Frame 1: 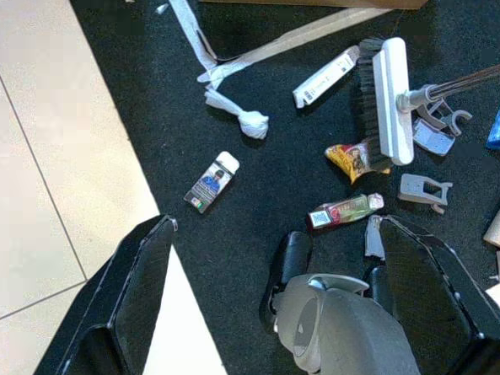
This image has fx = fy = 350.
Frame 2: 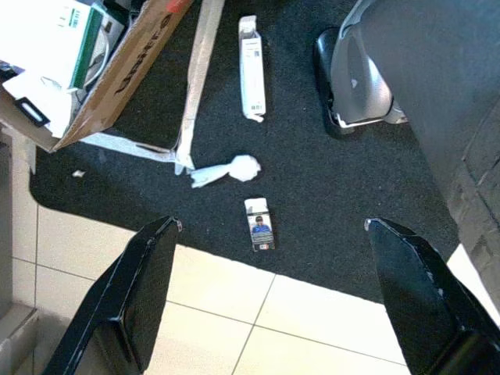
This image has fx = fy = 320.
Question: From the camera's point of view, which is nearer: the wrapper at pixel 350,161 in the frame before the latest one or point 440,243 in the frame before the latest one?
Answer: I'd say point 440,243 in the frame before the latest one.

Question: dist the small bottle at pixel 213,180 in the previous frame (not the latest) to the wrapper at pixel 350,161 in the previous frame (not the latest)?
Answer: Close to 10.6 in.

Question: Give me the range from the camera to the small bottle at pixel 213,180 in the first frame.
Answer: The camera is 26.0 in from the small bottle at pixel 213,180 in the first frame.

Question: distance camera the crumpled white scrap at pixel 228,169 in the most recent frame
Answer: It's 24.5 in away.

